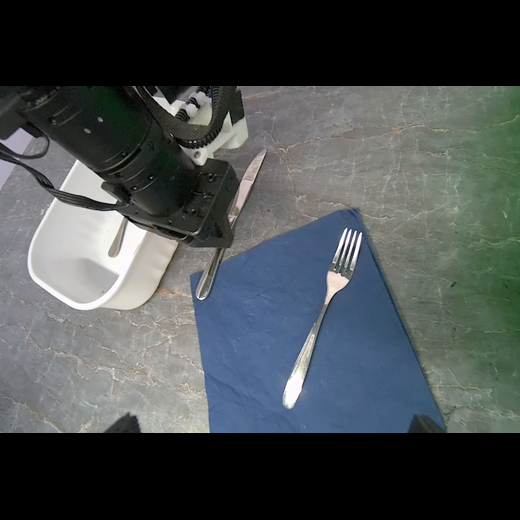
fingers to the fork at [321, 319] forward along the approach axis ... 161 mm.
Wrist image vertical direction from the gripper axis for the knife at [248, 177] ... Up.
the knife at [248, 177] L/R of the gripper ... Left.
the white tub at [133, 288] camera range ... 304 mm.
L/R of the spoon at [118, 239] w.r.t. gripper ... Left.
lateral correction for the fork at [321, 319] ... 50 mm to the right.
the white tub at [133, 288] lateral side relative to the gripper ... Left.
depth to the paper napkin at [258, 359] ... 281 mm.
